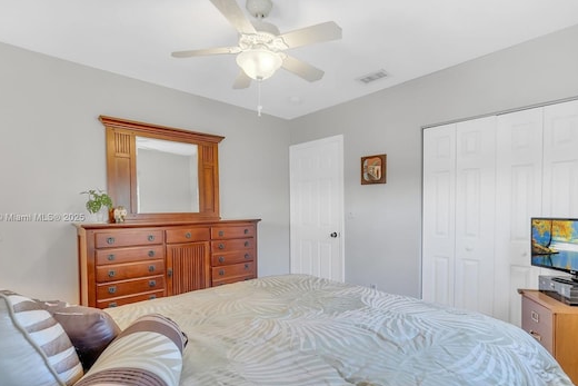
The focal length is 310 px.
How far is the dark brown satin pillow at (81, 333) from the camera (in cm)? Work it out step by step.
Edge pixels: (37, 300), (85, 371)
Actual size ≈ 26.4 cm
Size in the image = √((85 − 37)² + (371 − 300)²) = 86 px
Distance = focal length × actual size ÷ size in the image = 310 × 26.4 ÷ 86 = 95.2 cm
